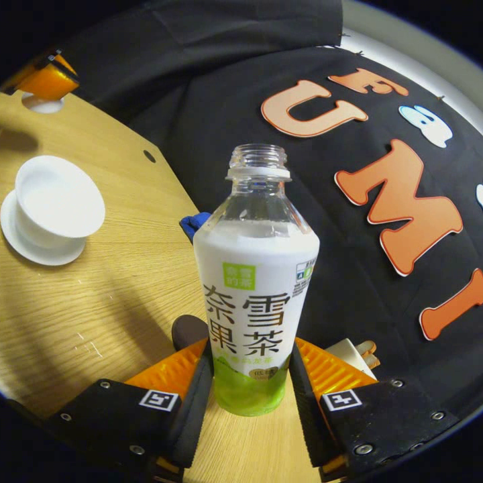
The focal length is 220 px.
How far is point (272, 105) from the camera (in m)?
0.593
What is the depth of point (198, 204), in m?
0.621
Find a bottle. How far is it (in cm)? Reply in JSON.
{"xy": [255, 239], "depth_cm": 8.2}
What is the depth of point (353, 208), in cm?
52.1
